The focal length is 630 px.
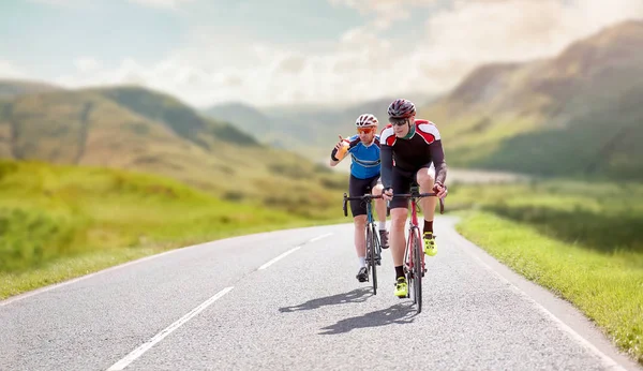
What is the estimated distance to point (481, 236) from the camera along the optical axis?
1705 cm

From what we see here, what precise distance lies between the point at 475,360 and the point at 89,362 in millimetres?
3717

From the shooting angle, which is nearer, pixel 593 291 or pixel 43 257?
pixel 593 291

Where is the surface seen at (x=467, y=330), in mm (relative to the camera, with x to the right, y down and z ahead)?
(1587, 1575, 6781)

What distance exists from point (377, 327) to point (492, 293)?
8.34 ft

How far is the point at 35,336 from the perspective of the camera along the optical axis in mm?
7438

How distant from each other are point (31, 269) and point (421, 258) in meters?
14.0

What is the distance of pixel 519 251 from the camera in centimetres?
1302

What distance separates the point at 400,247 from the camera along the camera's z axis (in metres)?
8.18

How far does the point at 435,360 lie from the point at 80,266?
1116 centimetres

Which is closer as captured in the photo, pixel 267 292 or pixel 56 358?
pixel 56 358

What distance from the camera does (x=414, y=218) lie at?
323 inches

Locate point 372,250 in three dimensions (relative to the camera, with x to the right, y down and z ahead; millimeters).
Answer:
(774, 986, 9508)

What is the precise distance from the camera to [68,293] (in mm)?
10586

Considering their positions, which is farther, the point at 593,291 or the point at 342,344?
the point at 593,291

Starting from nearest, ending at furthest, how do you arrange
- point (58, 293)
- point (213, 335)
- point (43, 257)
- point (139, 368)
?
1. point (139, 368)
2. point (213, 335)
3. point (58, 293)
4. point (43, 257)

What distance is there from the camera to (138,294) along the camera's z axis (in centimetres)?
1002

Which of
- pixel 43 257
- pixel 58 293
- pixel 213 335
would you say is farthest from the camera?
pixel 43 257

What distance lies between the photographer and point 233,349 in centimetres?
642

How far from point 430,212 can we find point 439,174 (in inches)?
29.2

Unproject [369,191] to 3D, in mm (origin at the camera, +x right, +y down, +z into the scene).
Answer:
(769, 95, 10078)

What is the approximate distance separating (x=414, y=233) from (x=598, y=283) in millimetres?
2995

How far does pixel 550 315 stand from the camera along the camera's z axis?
7387mm
